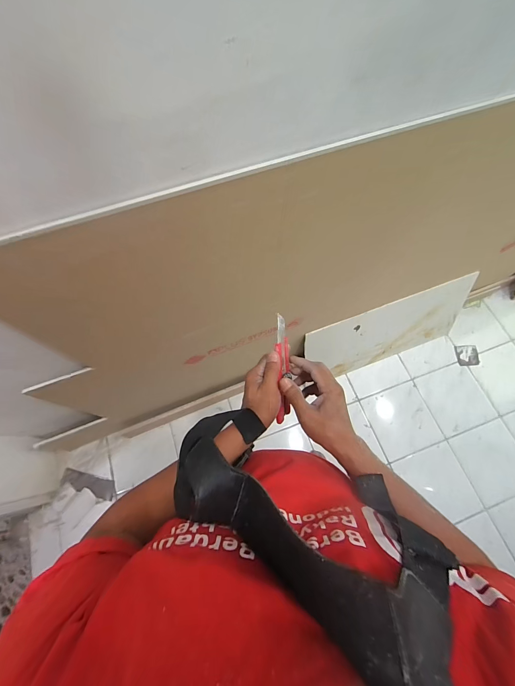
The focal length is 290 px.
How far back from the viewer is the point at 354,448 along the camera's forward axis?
422mm

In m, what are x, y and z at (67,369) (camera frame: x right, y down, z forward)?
(-0.501, 0.066, 0.773)

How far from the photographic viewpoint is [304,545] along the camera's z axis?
0.684 ft

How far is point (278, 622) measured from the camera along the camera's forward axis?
203mm

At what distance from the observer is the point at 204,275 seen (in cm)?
94.7

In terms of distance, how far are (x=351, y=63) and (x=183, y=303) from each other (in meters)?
0.757

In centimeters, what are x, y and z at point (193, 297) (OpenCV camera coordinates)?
(-21.3, -15.5, 97.2)

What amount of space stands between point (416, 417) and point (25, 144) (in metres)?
1.600

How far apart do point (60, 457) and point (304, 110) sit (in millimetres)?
1556

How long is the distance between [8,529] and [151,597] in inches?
60.02

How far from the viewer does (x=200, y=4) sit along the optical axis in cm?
24.5

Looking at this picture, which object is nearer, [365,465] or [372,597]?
[372,597]

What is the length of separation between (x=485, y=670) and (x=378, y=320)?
1144mm

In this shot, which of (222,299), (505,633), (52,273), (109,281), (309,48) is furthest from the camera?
(222,299)

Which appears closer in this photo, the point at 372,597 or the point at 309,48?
the point at 372,597

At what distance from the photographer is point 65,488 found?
1303mm

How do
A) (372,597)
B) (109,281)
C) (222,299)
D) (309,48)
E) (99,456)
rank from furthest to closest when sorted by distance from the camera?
1. (99,456)
2. (222,299)
3. (109,281)
4. (309,48)
5. (372,597)

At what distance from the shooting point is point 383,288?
1.134 m

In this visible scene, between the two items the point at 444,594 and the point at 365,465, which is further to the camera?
the point at 365,465

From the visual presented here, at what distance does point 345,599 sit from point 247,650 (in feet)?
0.218

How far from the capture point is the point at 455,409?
140.9 cm

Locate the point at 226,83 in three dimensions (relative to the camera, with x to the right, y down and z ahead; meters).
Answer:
(-0.035, -0.296, 0.314)

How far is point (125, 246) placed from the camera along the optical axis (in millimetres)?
826
